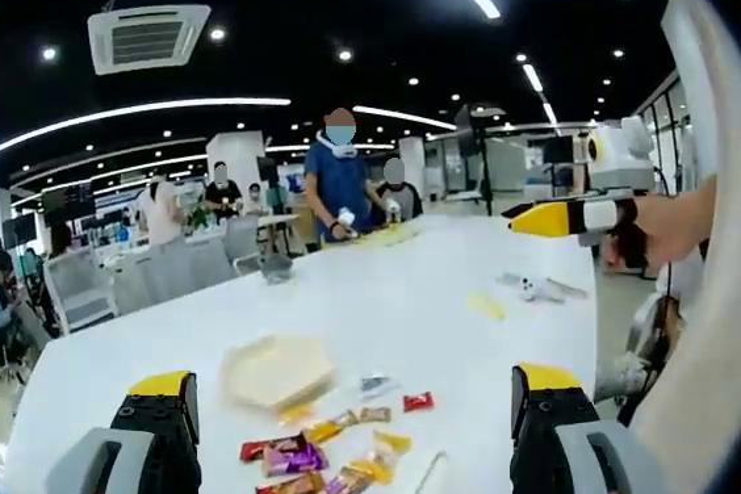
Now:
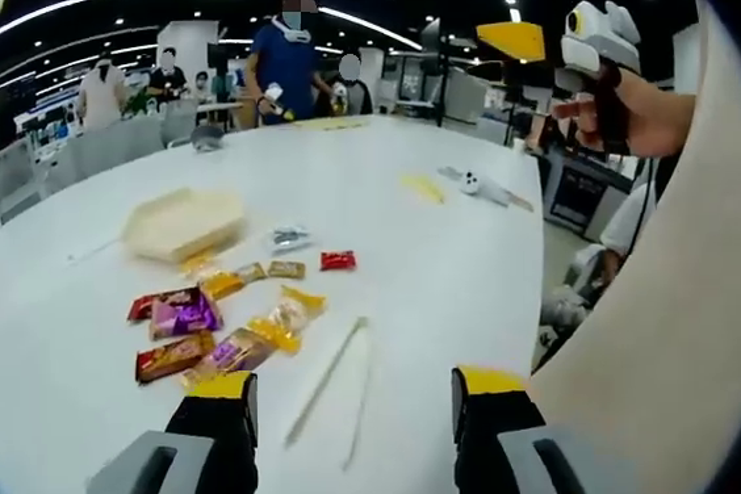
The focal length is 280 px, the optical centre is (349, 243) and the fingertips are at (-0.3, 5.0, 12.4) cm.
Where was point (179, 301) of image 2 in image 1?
[287, 448]
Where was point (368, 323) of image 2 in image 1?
[446, 454]
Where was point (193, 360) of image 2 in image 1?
[307, 493]
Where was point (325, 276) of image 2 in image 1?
[408, 417]
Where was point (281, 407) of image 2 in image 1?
out of view
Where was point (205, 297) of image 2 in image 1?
[311, 444]
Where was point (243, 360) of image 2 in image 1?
[349, 492]
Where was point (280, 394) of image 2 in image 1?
out of view
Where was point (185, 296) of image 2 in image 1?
[292, 443]
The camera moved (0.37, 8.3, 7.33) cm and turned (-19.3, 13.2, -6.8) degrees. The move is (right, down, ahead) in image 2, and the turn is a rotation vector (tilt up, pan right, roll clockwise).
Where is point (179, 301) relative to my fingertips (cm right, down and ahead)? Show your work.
In image 1: (287, 448)
Lens distortion: too large to triangulate
Depth ≈ 24.8 cm
Right of the camera ≈ -17.7 cm
Down from the camera ≈ 6.1 cm
Offset = (right, down, depth) - fingertips = (-17.7, 6.1, 24.8) - (-0.3, 5.0, 12.4) = (-17.4, 1.1, 12.4) cm
Between the fingers? no
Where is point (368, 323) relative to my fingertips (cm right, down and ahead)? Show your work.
In image 1: (446, 454)
Lens distortion: too large to triangulate
Depth ≈ 27.0 cm
Right of the camera ≈ 1.9 cm
Down from the camera ≈ 8.0 cm
Offset = (right, down, depth) - fingertips = (1.9, 8.0, 27.0) - (-0.3, 5.0, 12.4) = (2.2, 3.0, 14.6) cm
Between the fingers? no
